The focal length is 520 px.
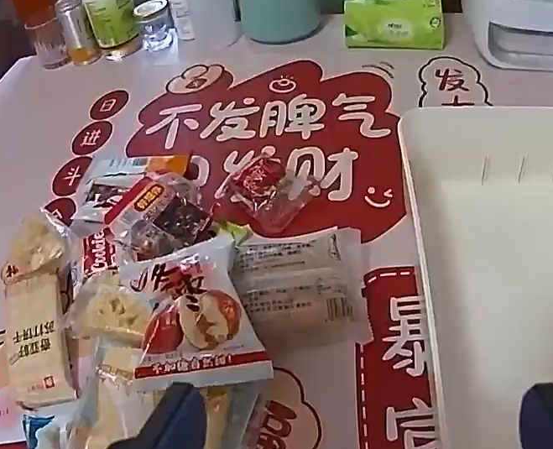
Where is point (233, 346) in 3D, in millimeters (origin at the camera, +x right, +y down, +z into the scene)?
(-31, 83, 346)

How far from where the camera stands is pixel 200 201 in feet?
1.67

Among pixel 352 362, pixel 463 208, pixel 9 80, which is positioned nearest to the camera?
pixel 352 362

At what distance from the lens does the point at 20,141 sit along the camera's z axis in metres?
0.65

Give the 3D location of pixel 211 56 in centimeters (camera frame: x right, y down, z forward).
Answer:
(-9.6, -23.6, 69.7)

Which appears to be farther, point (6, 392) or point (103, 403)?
point (6, 392)

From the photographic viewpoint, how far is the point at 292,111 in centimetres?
58.2

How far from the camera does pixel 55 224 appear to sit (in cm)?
47.0

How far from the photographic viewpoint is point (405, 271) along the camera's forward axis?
0.42 metres

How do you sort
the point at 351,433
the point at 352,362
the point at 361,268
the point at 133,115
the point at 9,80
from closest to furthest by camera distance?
the point at 351,433
the point at 352,362
the point at 361,268
the point at 133,115
the point at 9,80

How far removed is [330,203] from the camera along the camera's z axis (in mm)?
480

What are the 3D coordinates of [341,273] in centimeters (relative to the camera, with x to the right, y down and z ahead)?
(4.8, 3.7, 38.4)

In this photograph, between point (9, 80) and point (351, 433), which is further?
point (9, 80)

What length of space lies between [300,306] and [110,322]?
6.27 inches

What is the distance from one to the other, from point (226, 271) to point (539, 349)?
242mm

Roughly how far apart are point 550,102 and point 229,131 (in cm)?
38.0

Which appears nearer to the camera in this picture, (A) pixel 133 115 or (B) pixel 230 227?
(B) pixel 230 227

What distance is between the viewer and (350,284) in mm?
387

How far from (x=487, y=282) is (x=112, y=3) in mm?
629

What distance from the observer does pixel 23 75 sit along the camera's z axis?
30.89 inches

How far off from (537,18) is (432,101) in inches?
6.45

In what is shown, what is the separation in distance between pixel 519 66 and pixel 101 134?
534 mm

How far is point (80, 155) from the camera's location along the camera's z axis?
23.53 inches
